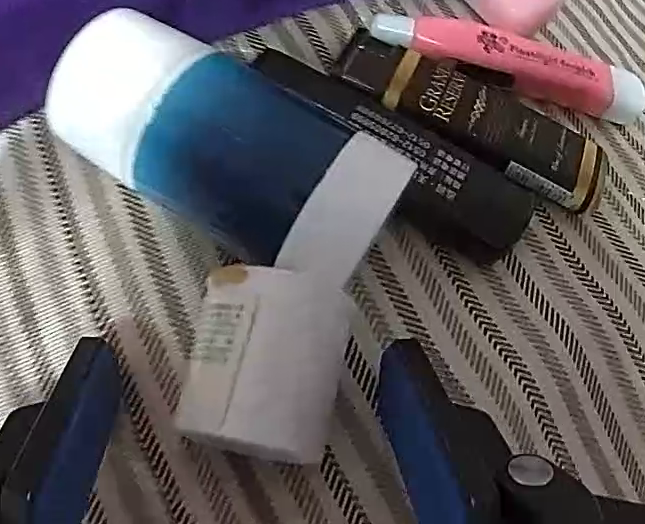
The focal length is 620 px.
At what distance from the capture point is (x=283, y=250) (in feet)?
0.366

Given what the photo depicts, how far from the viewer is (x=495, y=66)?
160 mm

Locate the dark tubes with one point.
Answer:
[469, 143]

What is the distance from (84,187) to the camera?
138mm

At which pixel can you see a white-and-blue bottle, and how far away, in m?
(219,143), 0.111 m

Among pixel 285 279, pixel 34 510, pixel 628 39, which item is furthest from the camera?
pixel 628 39

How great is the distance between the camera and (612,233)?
0.155 m

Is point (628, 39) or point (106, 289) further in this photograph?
point (628, 39)

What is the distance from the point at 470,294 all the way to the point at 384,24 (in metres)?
0.077

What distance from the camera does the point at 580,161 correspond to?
151 mm

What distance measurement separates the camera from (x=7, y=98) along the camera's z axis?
0.423 ft

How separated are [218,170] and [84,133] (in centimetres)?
3.1

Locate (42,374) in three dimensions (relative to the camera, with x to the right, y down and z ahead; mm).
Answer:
(-59, 25, 119)

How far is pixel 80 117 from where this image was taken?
0.114 m

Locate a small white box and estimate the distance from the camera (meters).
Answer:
[264,368], 0.102 meters

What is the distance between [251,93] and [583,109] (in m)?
0.107

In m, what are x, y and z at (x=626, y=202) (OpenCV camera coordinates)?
(0.088, -0.015, 0.161)

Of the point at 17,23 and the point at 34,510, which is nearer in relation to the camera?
the point at 34,510

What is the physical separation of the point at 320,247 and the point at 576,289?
2.97 inches

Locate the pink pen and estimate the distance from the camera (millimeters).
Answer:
(519, 68), 161 millimeters

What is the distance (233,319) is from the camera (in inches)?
4.17
